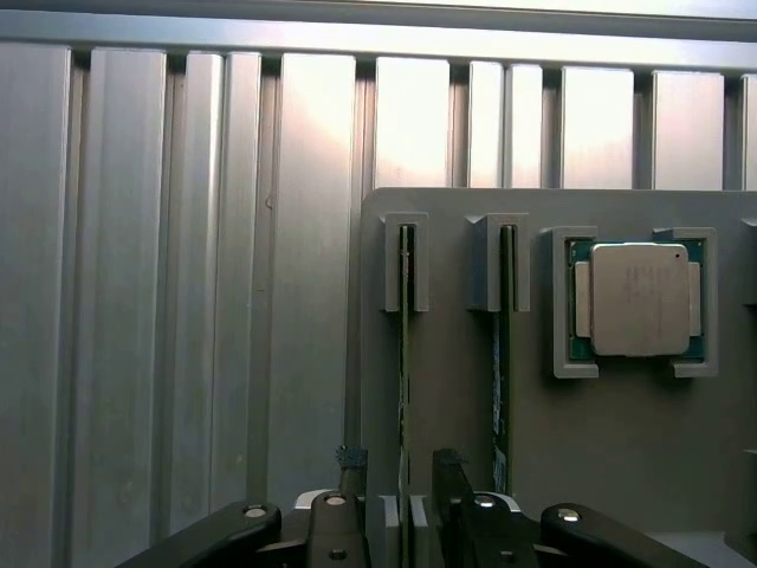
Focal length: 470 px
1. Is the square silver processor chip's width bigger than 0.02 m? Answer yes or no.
yes
